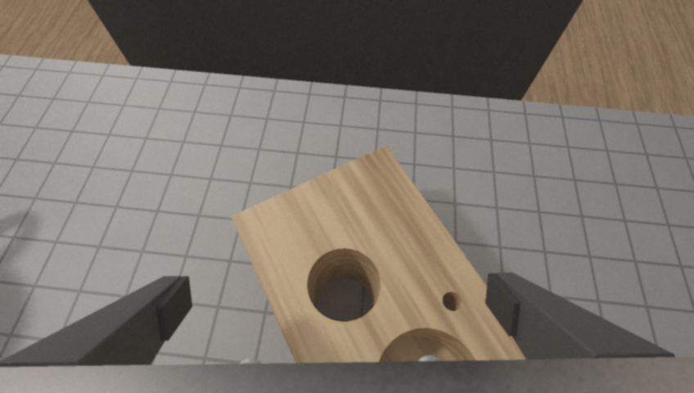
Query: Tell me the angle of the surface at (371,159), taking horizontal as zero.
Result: 0°.
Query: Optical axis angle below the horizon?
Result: 63°.
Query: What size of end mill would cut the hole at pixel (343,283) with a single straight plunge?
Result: 0.03 meters.
